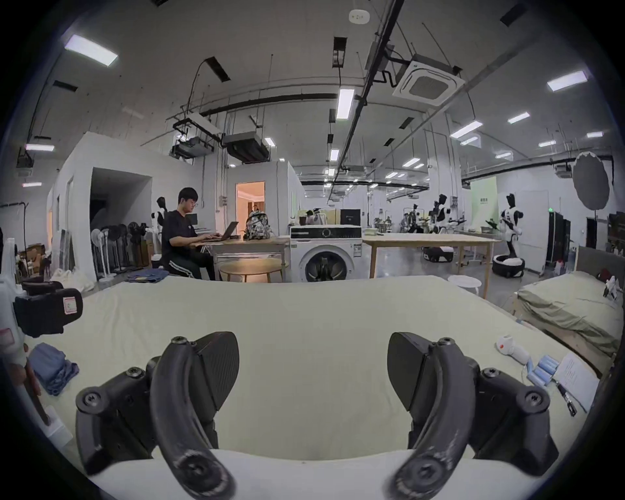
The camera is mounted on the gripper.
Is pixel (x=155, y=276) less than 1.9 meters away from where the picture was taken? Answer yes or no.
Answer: Yes
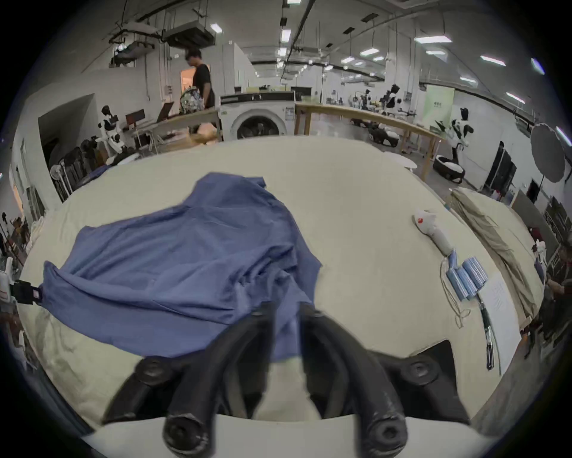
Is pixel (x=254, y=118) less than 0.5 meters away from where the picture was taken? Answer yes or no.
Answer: No
